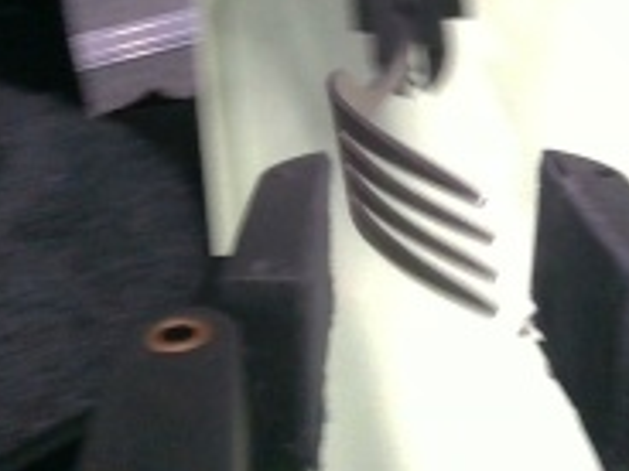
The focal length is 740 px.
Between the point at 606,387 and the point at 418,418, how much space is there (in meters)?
0.128

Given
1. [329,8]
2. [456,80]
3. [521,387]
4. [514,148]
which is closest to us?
[521,387]

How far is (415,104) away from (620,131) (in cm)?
7.2

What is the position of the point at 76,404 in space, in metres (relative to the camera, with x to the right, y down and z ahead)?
(-0.062, 0.044, 0.204)

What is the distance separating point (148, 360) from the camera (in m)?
0.068

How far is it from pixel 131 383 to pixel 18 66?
44.5 cm

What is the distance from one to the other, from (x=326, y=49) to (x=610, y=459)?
234 millimetres

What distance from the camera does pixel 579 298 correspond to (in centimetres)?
8.6

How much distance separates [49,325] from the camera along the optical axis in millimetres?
217

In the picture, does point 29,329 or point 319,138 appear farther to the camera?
point 319,138

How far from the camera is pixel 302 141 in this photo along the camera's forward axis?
0.874 feet

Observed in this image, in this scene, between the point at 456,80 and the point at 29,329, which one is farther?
the point at 456,80

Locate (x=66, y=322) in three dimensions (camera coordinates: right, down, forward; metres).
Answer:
(-0.070, 0.024, 0.220)

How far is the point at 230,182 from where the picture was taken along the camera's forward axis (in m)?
0.257

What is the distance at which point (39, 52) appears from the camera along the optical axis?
0.460 metres

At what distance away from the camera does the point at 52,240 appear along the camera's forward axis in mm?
269

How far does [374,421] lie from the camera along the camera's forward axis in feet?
0.671

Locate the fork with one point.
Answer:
[415,213]
